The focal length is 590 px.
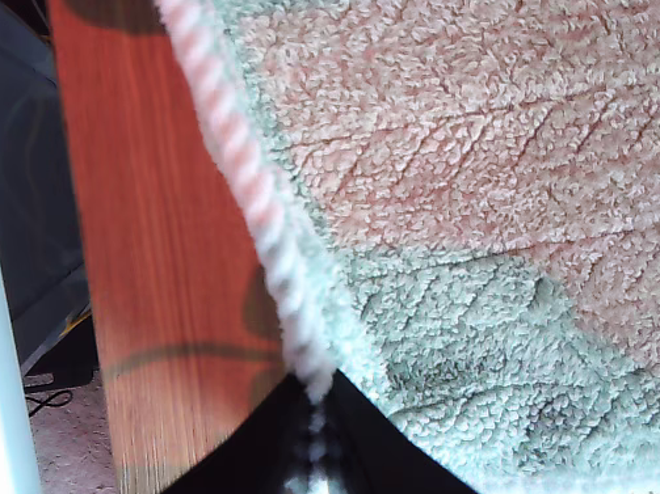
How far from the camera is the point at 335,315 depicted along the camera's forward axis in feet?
0.557

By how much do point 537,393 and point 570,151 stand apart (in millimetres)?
71

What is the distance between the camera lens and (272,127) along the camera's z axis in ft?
0.537

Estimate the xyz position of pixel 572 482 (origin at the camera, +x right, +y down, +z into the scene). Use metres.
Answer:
(0.073, 0.071, 0.181)

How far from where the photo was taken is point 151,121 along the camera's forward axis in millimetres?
164

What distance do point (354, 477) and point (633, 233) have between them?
12.8 cm

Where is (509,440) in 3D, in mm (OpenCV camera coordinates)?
(53, 58, 179)

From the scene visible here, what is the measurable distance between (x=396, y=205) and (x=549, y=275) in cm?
4.9

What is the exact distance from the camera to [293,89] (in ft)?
0.537

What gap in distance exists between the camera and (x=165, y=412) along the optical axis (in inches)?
6.86

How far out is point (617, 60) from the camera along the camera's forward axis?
6.54 inches

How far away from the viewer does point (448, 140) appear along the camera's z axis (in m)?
0.172

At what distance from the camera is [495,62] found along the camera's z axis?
6.66 inches

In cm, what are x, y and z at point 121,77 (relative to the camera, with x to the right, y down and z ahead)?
(-5.7, -4.6, 16.2)

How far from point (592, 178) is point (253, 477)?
135 millimetres

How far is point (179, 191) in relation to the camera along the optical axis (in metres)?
0.167

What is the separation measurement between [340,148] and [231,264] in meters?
0.045
